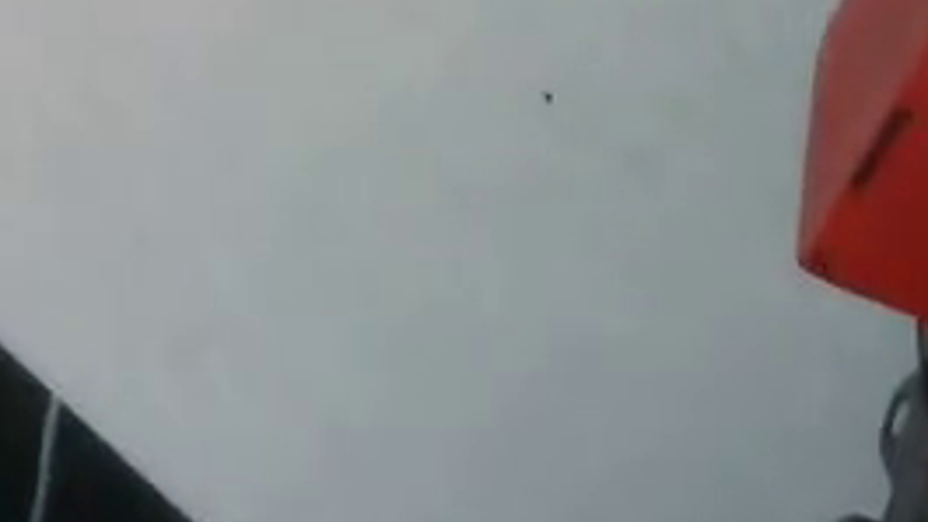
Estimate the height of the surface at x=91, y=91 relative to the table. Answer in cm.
It's 0.0cm up.
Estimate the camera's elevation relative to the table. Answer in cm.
It's 33.4cm up.
